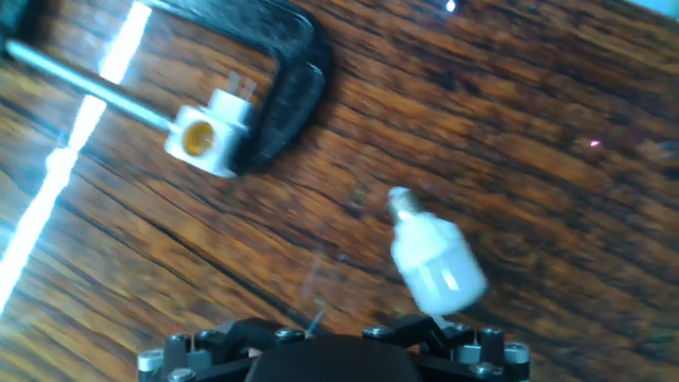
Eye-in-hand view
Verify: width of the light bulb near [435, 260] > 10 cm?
no
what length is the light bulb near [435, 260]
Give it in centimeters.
9.6 cm
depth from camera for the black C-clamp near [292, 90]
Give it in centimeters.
36.6 cm
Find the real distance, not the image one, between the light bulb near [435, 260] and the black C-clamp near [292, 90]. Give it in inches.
6.5 in
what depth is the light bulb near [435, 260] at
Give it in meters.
0.320 m
